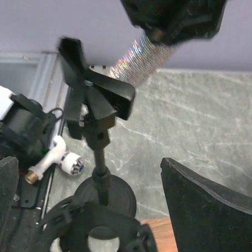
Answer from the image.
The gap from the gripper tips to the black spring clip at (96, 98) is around 4 centimetres.
